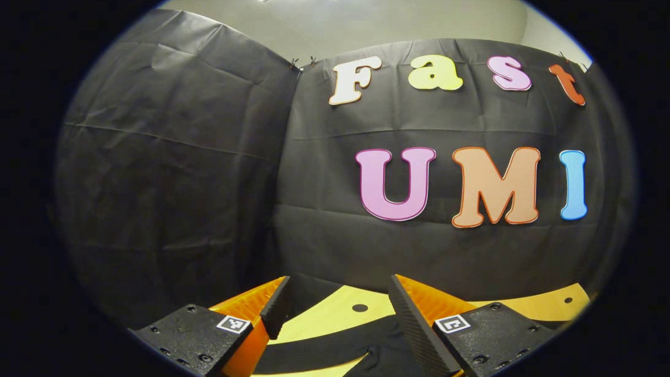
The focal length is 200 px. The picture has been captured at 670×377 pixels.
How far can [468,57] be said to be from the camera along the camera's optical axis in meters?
0.476

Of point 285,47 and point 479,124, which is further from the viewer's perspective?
point 285,47

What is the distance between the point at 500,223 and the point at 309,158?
2.755 feet

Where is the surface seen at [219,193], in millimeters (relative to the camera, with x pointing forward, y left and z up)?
(627, 425, -22)

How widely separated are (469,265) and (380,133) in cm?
64.7

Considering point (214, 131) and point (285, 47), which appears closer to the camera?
point (214, 131)

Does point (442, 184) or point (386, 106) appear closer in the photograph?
point (442, 184)

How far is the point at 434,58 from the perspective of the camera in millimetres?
579

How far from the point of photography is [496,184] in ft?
1.558

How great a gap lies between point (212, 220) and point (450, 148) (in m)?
0.875

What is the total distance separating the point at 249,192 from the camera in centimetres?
75.9

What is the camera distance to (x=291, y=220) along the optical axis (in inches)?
34.36

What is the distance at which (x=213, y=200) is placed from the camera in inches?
23.49

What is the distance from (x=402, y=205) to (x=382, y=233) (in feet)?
0.438

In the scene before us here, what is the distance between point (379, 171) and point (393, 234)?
262mm

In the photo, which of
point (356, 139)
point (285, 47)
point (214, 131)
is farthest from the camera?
point (285, 47)

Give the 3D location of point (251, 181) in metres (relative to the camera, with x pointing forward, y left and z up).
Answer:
(0.775, 0.356, 0.034)

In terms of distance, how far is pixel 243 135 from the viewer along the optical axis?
73.3 cm

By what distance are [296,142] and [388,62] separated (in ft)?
2.126

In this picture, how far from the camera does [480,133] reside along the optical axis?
1.661 feet

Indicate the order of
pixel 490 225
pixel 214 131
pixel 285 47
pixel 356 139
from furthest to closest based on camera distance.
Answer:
pixel 285 47, pixel 356 139, pixel 214 131, pixel 490 225

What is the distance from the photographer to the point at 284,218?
2.927 feet

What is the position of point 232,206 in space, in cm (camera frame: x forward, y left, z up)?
(67.8, 39.7, -7.9)
